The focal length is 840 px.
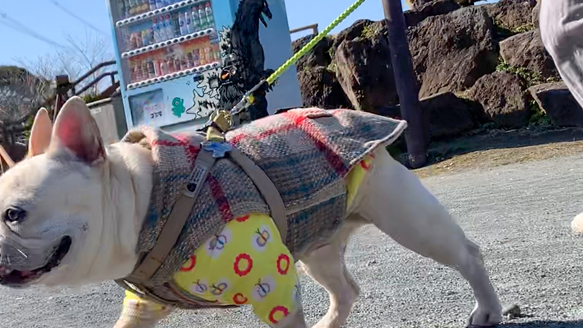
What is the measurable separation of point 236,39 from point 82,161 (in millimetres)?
11108

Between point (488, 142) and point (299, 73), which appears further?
point (299, 73)

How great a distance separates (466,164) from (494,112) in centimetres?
192

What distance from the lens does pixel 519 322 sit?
269cm

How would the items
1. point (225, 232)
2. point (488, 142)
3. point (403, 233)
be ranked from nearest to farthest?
point (225, 232)
point (403, 233)
point (488, 142)

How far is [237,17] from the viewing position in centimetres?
1321

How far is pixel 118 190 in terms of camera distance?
7.52 feet

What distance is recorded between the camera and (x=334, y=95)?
14.4m

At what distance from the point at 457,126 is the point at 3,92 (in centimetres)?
2875

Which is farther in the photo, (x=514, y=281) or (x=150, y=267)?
(x=514, y=281)

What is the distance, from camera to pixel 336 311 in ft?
9.59

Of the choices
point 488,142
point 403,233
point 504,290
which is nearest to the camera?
point 403,233

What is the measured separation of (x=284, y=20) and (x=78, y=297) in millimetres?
10196

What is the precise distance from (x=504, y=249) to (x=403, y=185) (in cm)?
155

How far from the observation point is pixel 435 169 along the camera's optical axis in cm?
1093

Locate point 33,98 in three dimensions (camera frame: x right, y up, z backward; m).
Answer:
(-11.01, 2.85, -35.05)

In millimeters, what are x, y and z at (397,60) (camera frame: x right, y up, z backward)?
(1376, 1359, -11393)

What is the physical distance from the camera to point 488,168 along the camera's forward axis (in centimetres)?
1018

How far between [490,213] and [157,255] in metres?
3.88

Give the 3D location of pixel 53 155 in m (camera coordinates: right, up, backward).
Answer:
(-0.66, 0.02, -2.27)

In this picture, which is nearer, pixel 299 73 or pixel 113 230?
pixel 113 230

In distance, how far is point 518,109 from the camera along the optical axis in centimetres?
1220

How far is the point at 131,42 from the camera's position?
1458 centimetres
